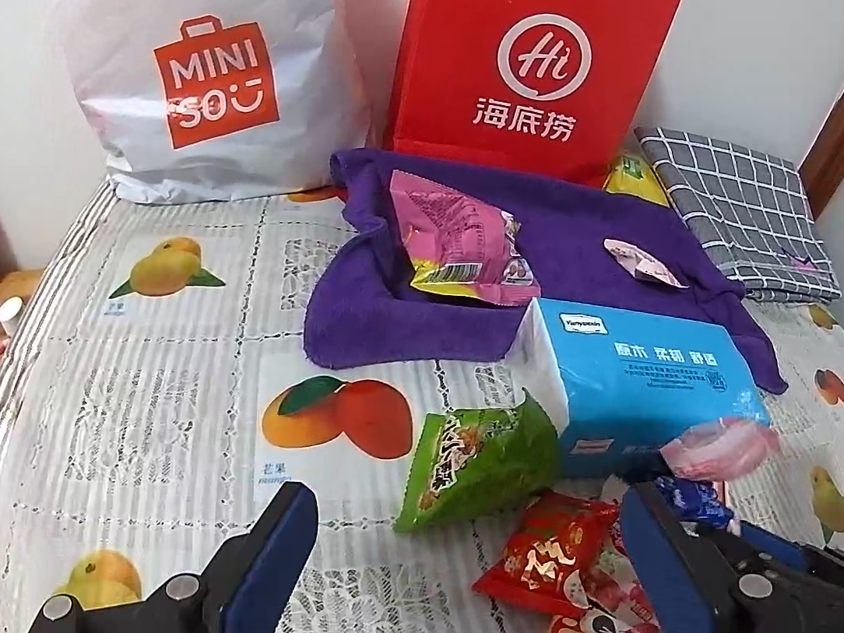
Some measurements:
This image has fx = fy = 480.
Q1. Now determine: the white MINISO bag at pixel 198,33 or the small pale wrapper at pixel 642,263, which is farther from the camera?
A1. The small pale wrapper

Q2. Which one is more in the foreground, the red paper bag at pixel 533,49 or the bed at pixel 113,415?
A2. The bed

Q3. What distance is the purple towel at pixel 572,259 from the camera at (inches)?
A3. About 16.2 inches

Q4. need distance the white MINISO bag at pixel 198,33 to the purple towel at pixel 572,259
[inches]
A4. About 14.2 inches

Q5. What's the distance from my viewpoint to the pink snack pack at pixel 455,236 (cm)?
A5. About 30.8 centimetres

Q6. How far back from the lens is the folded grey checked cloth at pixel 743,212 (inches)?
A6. About 20.9 inches

